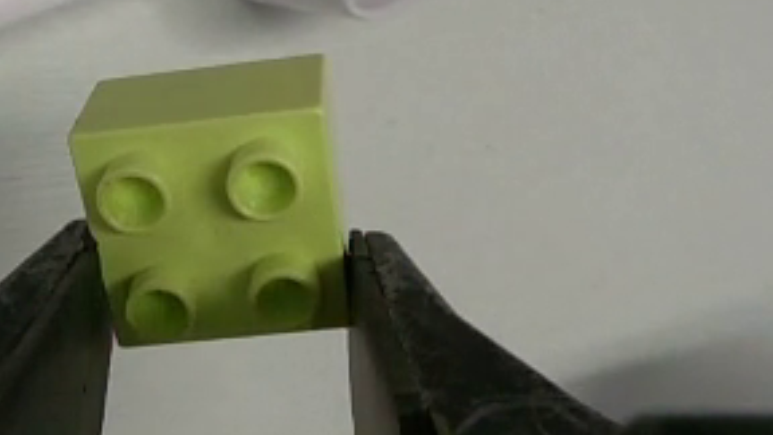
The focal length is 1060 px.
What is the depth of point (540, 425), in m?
0.079
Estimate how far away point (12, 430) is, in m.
0.087
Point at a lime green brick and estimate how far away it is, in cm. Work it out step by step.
Position in the image: (202, 165)
Opposite edges: (194, 71), (222, 335)
Apparent size = √((222 − 194)² + (335 − 71)²) = 265 px
Actual size ≈ 3.5 cm
Distance from the camera = focal length × actual size ÷ apparent size = 1060 × 3.5 ÷ 265 = 14.0 cm
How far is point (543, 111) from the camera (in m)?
0.374
